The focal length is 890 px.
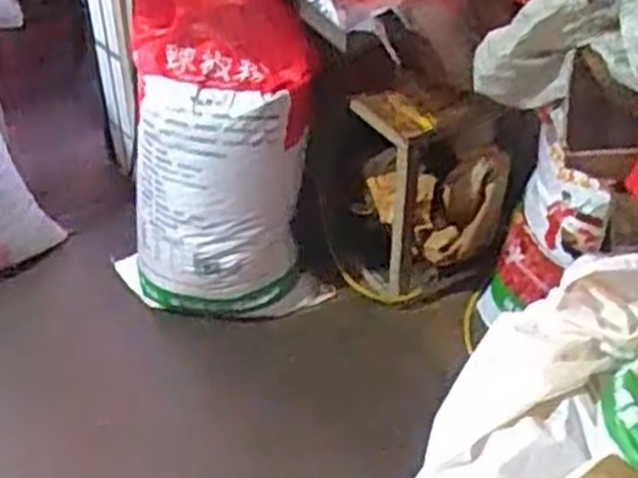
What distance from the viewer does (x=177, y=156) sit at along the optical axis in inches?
61.05

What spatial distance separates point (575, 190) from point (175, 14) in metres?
0.726

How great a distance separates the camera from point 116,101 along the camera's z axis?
1.921 m

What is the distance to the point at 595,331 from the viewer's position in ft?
3.470

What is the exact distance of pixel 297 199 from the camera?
164.4cm

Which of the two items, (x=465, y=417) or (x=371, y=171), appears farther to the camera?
(x=371, y=171)

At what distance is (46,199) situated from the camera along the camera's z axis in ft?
6.959

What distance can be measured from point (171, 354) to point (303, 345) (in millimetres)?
267

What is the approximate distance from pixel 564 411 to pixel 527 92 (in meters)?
0.511

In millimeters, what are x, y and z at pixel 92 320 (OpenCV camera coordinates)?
(-459, 164, 1754)

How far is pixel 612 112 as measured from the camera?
1.206 meters

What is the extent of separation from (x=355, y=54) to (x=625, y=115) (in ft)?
1.362

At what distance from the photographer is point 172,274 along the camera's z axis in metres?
1.657

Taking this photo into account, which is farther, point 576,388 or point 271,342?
point 271,342

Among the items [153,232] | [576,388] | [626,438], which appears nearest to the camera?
[626,438]

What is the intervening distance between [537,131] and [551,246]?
19.4cm

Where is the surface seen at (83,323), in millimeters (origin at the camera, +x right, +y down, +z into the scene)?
(-480, 173, 1766)

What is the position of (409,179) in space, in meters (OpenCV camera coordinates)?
(0.156, -0.104, 1.600)

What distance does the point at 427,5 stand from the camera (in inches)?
52.61

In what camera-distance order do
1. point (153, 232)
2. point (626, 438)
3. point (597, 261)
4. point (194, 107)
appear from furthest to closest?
point (153, 232), point (194, 107), point (597, 261), point (626, 438)

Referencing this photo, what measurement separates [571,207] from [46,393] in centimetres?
105.9

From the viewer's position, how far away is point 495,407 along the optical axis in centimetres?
99.1

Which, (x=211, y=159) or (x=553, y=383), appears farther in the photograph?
(x=211, y=159)
